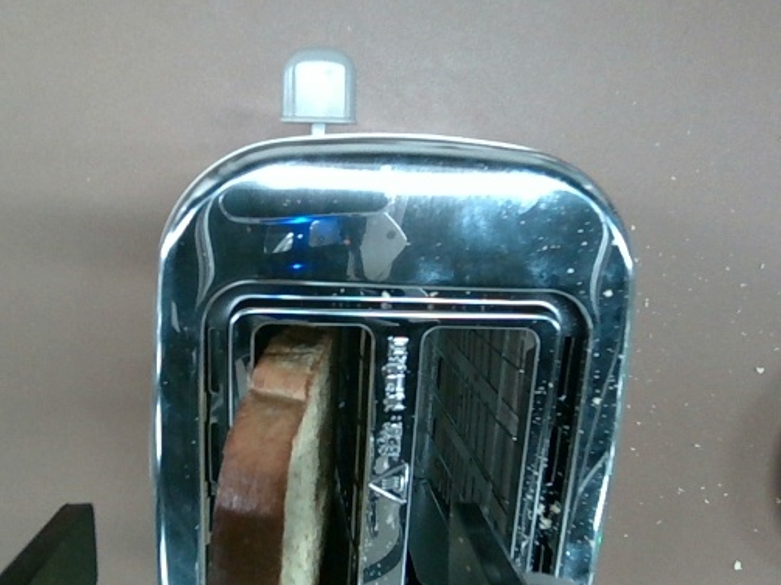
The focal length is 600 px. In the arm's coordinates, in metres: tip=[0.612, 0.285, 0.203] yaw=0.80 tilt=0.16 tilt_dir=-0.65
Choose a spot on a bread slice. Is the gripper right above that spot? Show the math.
Bread slice: at (274, 480)
Going straight down, the gripper lands at: (274, 516)
Offset right in the picture ≈ 0.001 m
Offset up in the picture ≈ 0.018 m
Picture right, in the arm's axes = (cos(yaw), sin(yaw)) = (cos(0.80), sin(0.80)) = (0.697, 0.717)
Picture up, in the arm's axes = (-sin(yaw), cos(yaw)) = (-0.717, 0.697)
Move = offset right × picture right + offset up × picture up = 0.001 × (0.697, 0.717) + 0.018 × (-0.717, 0.697) = (-0.012, 0.013) m
Target = tip + move = (0.612, 0.285) + (-0.012, 0.013) = (0.600, 0.298) m
Distance to move = √((-0.012)² + 0.013²) = 0.018 m
Lined up (within 0.02 m)? 0.018 < 0.02, so yes
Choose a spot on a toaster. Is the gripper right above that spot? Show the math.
Toaster: at (465, 266)
Going straight down, the gripper lands at: (274, 516)
Offset right in the picture ≈ 0.057 m
Offset up in the picture ≈ 0.062 m
Picture right, in the arm's axes = (cos(yaw), sin(yaw)) = (cos(0.80), sin(0.80)) = (0.697, 0.717)
Picture up, in the arm's axes = (-sin(yaw), cos(yaw)) = (-0.717, 0.697)
Move = offset right × picture right + offset up × picture up = 0.057 × (0.697, 0.717) + 0.062 × (-0.717, 0.697) = (-0.005, 0.084) m
Target = tip + move = (0.612, 0.285) + (-0.005, 0.084) = (0.607, 0.369) m
Distance to move = √((-0.005)² + 0.084²) = 0.084 m
Lined up (within 0.02 m)? 0.084 ≥ 0.02, so no
